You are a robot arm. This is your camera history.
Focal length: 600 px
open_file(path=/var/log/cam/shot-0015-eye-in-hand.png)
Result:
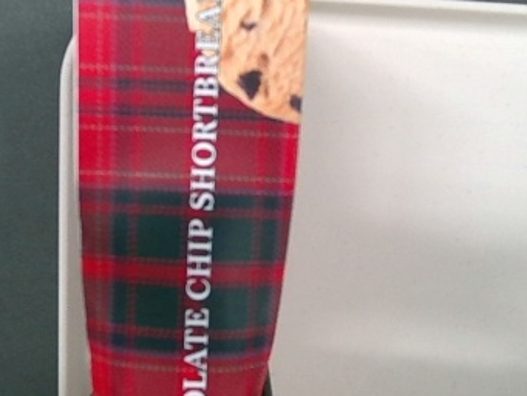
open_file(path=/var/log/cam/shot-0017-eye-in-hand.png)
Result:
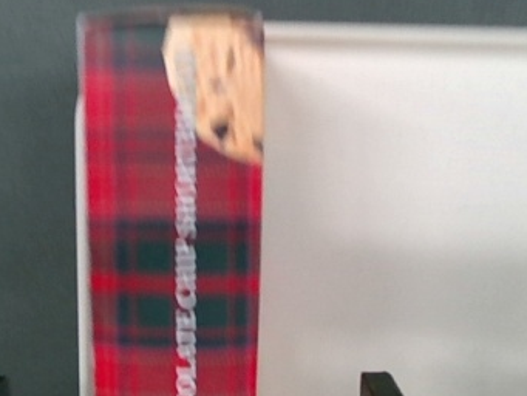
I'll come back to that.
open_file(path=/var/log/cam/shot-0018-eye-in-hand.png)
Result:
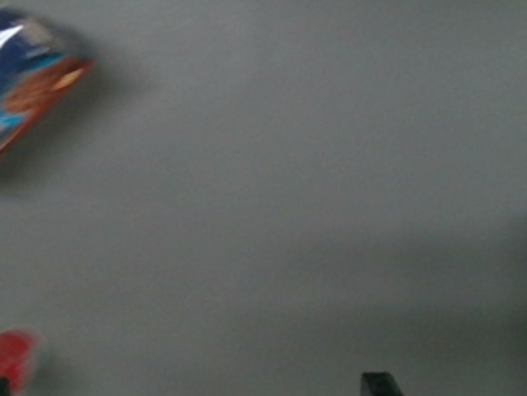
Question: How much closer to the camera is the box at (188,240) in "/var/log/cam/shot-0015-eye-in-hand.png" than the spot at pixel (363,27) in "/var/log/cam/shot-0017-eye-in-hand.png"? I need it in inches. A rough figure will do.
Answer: 4 inches.

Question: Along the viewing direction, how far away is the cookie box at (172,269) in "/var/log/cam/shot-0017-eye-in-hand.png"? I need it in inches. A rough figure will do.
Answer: 6 inches.

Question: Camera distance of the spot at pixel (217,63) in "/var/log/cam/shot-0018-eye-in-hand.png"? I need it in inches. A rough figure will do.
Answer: 20 inches.

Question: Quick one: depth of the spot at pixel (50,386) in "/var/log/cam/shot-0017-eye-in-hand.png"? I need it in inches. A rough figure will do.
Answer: 9 inches.

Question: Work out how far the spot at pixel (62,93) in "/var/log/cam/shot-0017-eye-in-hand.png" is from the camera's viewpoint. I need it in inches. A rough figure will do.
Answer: 8 inches.

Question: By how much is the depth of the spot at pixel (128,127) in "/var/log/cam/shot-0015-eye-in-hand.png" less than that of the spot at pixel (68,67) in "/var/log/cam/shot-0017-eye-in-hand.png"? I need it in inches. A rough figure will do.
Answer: 4 inches.

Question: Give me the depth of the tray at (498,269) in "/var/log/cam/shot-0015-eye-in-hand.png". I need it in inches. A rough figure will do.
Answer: 9 inches.

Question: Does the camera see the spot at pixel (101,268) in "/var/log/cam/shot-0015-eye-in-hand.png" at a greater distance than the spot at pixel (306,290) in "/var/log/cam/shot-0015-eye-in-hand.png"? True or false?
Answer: False.

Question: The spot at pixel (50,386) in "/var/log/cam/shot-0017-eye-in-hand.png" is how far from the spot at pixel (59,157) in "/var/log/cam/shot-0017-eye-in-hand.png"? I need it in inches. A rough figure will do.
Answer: 3 inches.

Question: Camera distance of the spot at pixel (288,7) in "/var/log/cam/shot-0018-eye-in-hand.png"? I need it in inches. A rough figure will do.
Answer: 20 inches.

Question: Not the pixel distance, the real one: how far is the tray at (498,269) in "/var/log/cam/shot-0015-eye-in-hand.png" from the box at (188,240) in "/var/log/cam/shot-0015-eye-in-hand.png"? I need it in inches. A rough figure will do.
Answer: 6 inches.

